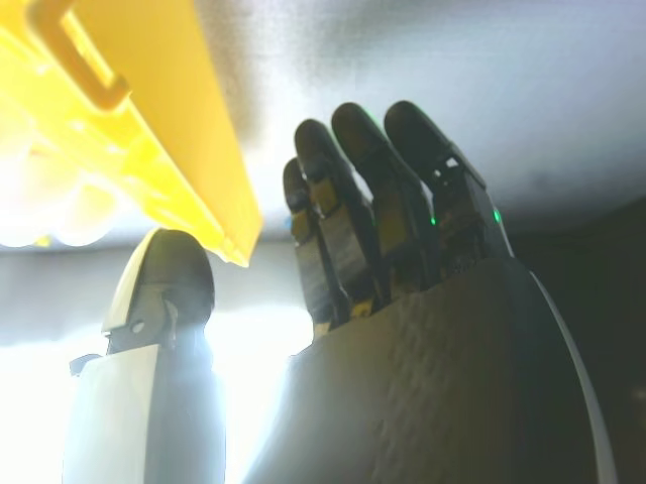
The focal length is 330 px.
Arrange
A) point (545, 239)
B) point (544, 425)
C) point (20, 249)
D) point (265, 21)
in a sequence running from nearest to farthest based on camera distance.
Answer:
point (544, 425) < point (265, 21) < point (20, 249) < point (545, 239)

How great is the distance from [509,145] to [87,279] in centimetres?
48.2

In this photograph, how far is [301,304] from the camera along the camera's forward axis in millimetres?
401

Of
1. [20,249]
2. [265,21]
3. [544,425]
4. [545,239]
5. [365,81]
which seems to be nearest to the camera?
[544,425]

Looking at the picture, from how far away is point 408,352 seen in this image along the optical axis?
68 millimetres

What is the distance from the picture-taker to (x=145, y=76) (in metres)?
0.08

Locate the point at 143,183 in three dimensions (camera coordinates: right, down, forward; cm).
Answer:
(-9.7, -3.3, 15.9)

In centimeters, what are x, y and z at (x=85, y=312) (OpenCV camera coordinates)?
(-31.3, 7.4, 39.4)

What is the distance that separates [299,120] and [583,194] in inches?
12.36

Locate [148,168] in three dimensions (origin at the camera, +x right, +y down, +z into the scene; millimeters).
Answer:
(-90, -39, 152)

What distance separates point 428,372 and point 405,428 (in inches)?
0.44

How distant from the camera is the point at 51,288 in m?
0.40

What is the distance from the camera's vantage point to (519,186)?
31.3 cm

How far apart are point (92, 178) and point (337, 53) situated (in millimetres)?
163

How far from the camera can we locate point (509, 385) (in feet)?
0.18

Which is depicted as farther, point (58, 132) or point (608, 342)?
point (608, 342)

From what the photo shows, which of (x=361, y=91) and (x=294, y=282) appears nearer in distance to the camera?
(x=361, y=91)

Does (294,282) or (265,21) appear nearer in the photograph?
(265,21)

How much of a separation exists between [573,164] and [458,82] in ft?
0.56

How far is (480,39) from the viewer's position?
152mm

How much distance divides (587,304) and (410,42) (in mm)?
451

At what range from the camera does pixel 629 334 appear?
1.287 ft

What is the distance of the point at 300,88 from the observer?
0.18m
